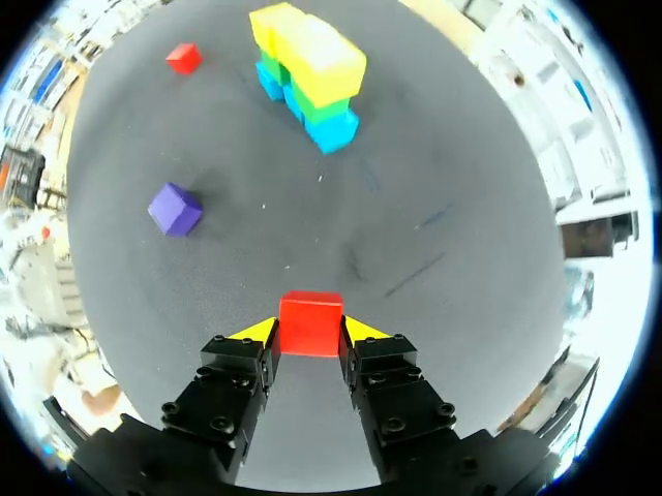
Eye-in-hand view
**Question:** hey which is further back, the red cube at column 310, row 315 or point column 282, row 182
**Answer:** point column 282, row 182

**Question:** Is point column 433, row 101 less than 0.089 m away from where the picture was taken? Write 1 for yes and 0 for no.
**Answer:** 0

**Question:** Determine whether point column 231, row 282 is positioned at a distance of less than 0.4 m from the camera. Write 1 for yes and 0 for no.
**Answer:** 1

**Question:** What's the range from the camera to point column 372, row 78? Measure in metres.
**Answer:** 0.177 m

